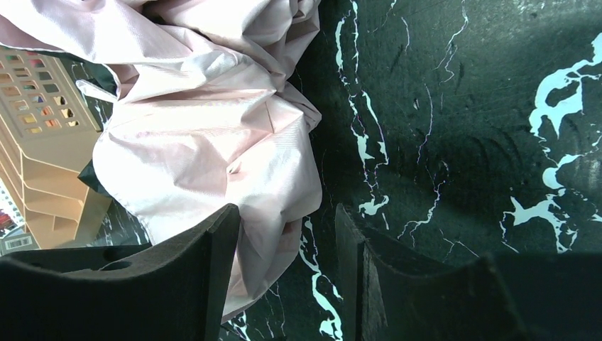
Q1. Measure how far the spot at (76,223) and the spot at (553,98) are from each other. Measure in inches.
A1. ~25.5 inches

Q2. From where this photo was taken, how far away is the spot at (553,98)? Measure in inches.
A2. ~4.9 inches

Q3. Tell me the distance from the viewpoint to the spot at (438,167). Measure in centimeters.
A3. ~16.2 centimeters

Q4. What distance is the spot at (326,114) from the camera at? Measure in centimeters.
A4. ~19.3 centimeters

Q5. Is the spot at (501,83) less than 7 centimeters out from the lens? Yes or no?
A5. no

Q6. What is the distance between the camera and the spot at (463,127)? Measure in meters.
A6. ~0.149 meters

